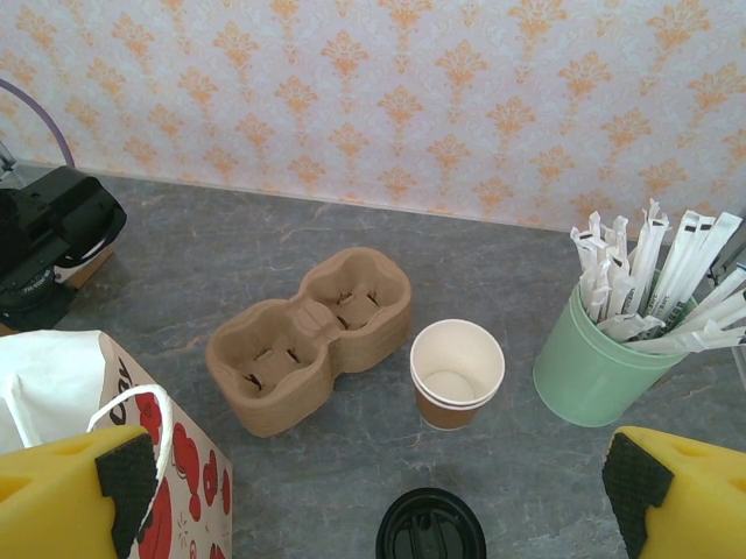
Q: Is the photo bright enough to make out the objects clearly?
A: Yes, the scene is evenly lit and the objects are easy to make out.
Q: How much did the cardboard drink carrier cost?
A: Can't tell from the photo.
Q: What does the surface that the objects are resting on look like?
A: It is a dark grey surface with a marbled, stone-like look.
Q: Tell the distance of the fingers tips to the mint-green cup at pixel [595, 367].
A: I'd put it at 37.6 centimetres.
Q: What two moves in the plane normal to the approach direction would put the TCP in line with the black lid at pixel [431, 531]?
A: 4.7 centimetres right and 29.9 centimetres down.
